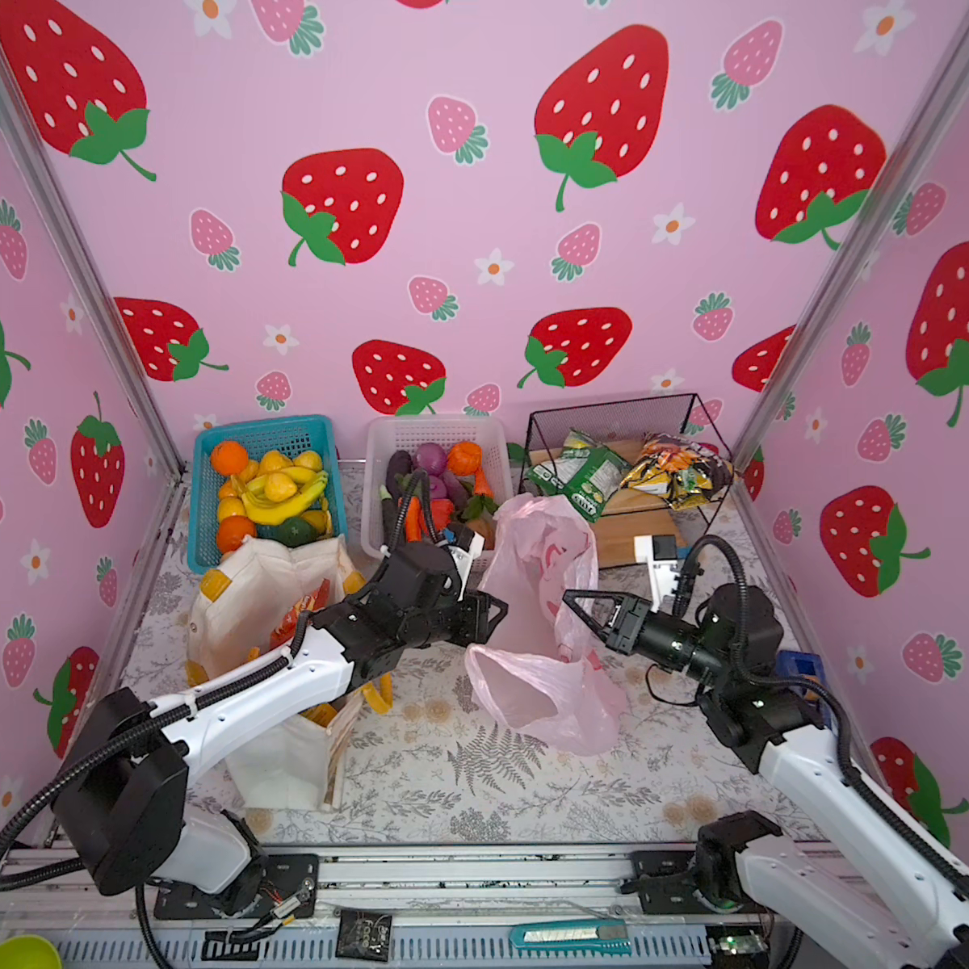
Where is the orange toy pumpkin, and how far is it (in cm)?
(465, 458), 116.7 cm
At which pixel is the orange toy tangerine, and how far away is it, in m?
(230, 458), 1.148 m
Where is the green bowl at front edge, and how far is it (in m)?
(21, 946), 0.673 m
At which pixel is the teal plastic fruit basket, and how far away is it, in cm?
(295, 435), 120.7 cm
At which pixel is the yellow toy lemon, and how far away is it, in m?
(279, 488), 1.085 m
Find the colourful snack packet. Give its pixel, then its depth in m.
(685, 472), 0.923 m
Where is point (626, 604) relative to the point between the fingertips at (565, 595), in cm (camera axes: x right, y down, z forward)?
5.8, 0.4, -5.3
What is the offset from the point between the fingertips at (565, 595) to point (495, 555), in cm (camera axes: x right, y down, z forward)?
-8.5, -4.8, 2.7
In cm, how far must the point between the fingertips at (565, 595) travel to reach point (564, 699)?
14.5
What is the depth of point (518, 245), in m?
0.941
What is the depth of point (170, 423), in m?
1.197
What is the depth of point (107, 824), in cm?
42.8
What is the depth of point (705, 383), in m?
1.144
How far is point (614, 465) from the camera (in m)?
0.963
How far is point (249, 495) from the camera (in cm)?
110.4
